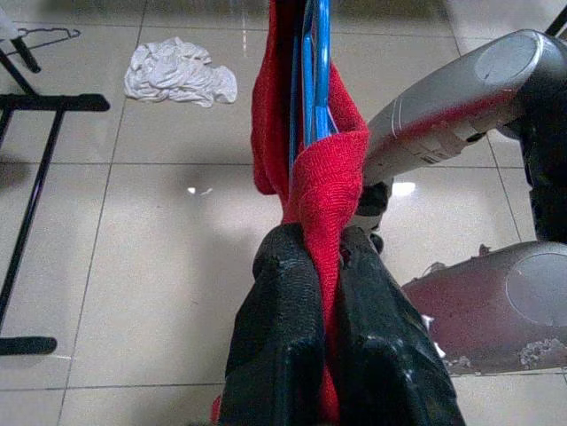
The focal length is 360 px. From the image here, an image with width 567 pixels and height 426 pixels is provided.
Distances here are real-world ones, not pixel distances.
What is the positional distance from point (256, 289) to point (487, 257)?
298 millimetres

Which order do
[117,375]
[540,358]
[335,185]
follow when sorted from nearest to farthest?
[335,185], [540,358], [117,375]

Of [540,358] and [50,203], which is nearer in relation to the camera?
[540,358]

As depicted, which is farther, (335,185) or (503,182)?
(503,182)

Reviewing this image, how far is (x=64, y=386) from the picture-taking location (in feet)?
2.573

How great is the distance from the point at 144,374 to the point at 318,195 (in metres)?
0.880

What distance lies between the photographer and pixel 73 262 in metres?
0.889

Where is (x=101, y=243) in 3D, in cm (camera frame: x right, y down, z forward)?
(-47.1, 7.3, 91.4)

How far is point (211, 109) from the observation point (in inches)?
44.15

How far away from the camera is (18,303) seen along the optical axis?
33.25 inches

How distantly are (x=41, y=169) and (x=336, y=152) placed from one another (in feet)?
3.742

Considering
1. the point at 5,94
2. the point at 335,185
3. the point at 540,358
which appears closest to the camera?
the point at 335,185

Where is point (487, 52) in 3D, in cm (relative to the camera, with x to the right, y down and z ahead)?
(20.1, -16.2, 35.3)

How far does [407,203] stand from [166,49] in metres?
0.906

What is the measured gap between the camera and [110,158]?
1015mm

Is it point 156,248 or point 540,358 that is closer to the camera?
point 540,358

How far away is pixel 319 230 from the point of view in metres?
0.070

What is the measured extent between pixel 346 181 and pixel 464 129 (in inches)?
14.42

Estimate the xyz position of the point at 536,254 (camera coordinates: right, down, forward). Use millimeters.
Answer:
(191, 30, 271)

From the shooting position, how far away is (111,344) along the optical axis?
82.4 cm

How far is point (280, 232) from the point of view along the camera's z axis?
7.8cm

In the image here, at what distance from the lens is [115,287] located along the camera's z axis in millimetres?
874

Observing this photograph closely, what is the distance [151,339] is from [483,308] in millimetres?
754
